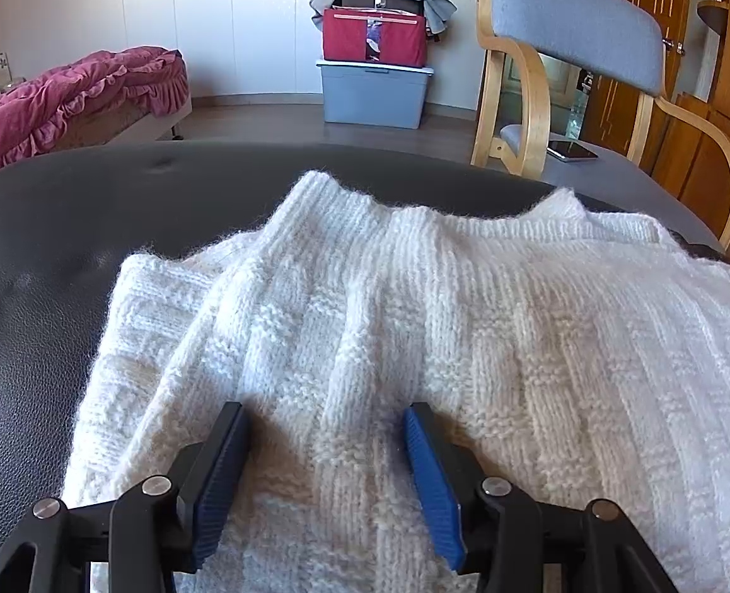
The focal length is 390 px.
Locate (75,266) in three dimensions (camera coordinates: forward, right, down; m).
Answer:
(0.191, -0.177, -0.020)

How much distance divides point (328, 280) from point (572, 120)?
3084 millimetres

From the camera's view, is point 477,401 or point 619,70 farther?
point 619,70

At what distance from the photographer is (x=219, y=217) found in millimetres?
233

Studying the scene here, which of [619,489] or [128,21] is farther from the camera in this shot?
[128,21]

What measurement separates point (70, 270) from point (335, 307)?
17.6 cm

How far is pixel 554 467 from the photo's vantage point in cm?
10.4

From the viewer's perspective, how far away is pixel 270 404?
0.120 meters

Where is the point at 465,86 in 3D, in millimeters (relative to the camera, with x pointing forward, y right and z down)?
(2018, 624, -1249)

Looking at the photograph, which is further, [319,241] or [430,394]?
[319,241]

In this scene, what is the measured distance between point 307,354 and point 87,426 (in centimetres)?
8.7

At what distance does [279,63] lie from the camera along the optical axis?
6.469ft

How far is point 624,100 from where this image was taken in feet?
5.450

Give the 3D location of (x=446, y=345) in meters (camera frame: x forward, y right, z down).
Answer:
(0.139, 0.030, 0.017)

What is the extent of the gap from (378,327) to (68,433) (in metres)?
0.134

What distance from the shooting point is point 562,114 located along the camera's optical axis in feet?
8.502

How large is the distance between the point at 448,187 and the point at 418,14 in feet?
5.668

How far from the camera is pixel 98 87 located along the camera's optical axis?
2.865 ft

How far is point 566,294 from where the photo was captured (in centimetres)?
15.7

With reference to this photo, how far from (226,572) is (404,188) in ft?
0.830

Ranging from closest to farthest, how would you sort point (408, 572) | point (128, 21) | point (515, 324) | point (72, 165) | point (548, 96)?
point (408, 572) < point (515, 324) < point (72, 165) < point (548, 96) < point (128, 21)

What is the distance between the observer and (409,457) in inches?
4.32

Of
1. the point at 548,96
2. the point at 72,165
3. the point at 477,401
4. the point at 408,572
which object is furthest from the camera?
the point at 548,96
